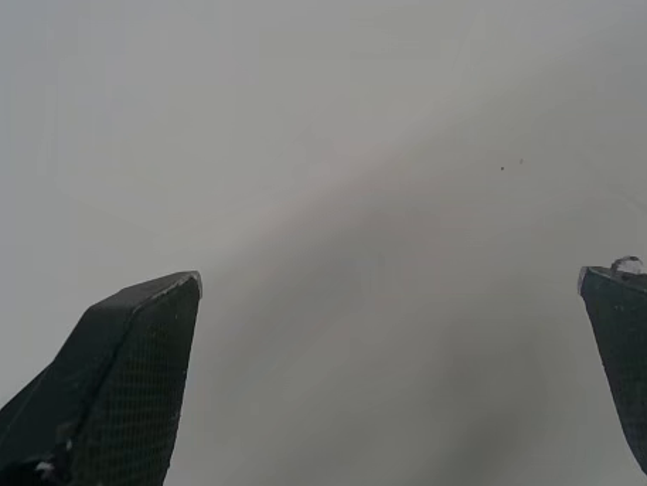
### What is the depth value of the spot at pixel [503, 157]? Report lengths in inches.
5.9 inches

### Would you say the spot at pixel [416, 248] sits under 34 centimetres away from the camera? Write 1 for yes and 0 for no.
1

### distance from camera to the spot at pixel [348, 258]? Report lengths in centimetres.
14.8 centimetres

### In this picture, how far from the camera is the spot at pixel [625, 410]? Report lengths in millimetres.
84 millimetres

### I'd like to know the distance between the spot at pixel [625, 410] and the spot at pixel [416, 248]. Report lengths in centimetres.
7.1 centimetres

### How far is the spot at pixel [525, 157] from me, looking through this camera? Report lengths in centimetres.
15.0 centimetres

